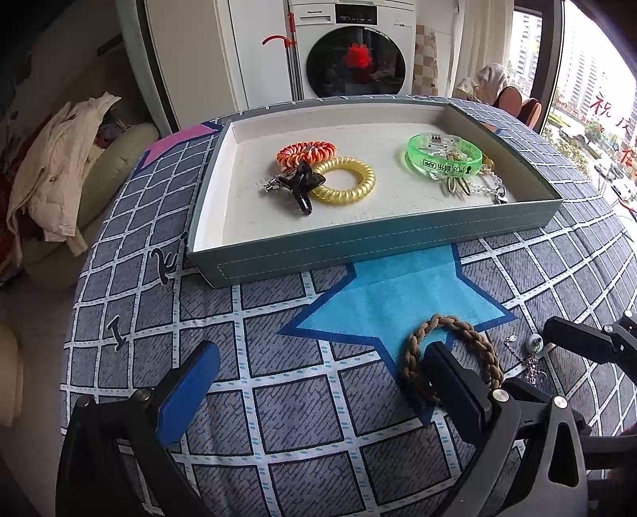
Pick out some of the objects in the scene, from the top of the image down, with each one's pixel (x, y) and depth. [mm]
red coil hair tie: [312, 152], 178 mm
green plastic bracelet: [426, 163], 180 mm
yellow coil hair tie: [366, 176], 178 mm
silver chain bracelet: [498, 191], 174 mm
grey rectangular tray: [235, 237], 164 mm
brown braided bracelet: [411, 370], 107 mm

